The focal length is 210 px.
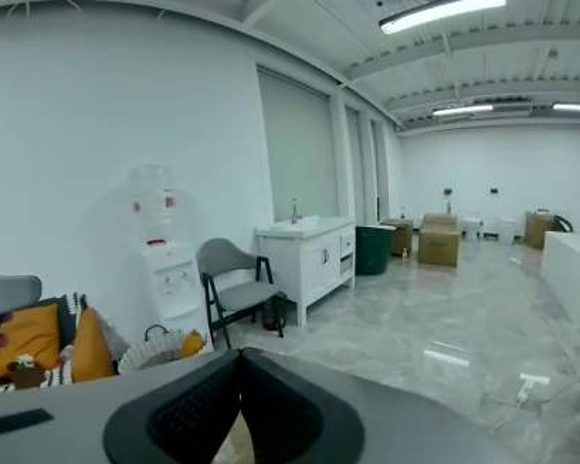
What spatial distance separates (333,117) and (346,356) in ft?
10.254

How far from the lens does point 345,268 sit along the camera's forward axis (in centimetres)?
223.7

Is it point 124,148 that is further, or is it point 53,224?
point 124,148

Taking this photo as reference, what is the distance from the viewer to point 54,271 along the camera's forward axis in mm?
781

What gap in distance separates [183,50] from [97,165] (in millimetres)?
1155

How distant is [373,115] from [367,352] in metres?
4.218

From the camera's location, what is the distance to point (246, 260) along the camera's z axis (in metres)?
1.654

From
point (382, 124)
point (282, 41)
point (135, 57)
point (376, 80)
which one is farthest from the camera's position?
point (382, 124)

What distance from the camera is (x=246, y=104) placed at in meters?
1.754

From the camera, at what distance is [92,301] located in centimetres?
94.8

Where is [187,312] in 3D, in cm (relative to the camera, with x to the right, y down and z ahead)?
(-59.5, 48.6, 113.0)

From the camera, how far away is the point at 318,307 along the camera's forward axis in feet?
6.787

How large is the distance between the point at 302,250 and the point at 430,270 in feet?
7.297

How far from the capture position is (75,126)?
0.830m

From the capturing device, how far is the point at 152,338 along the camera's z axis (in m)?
0.923

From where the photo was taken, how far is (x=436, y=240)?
2.971 metres

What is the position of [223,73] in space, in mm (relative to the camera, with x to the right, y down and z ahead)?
(-518, -1387, 1565)

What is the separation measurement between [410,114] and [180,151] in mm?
5238

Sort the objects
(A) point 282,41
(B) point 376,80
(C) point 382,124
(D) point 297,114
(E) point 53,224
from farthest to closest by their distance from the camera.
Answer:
(C) point 382,124, (B) point 376,80, (D) point 297,114, (A) point 282,41, (E) point 53,224

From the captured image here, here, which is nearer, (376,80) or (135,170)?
(135,170)

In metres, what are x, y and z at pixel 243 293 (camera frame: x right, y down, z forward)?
(-0.312, 0.420, 1.410)

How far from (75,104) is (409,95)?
16.692 ft
